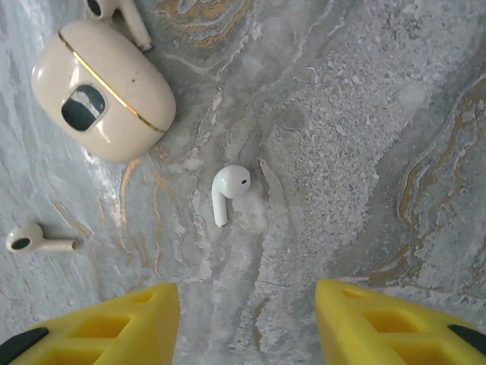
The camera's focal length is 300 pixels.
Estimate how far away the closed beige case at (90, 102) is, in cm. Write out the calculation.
True size ~ 4.3 cm
Edge pixels: (64, 129), (140, 53)
Size in the image = sqrt((140 - 64)**2 + (129 - 53)**2) = 107 px
Depth = focal length * true size / size in the image = 300 * 4.3 / 107 = 12.1 cm
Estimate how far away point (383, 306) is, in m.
0.07
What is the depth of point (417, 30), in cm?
12.5
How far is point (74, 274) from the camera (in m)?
0.16
